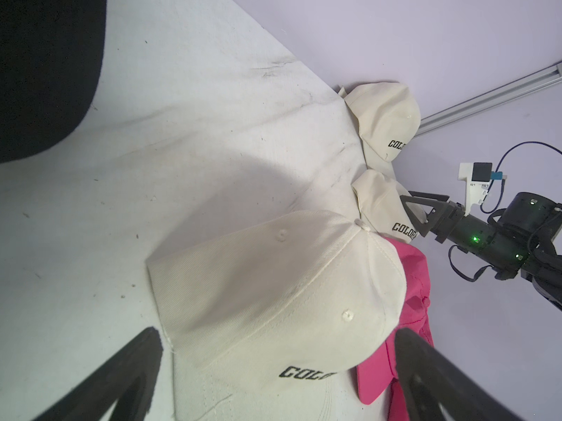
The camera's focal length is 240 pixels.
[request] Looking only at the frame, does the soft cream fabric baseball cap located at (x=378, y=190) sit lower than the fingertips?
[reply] no
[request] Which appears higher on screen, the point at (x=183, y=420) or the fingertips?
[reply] the fingertips
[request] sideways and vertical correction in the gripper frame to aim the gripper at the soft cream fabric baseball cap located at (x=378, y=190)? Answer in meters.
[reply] right by 0.185 and down by 0.088
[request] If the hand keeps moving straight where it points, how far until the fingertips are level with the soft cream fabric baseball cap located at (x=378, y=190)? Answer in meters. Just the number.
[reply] 0.351
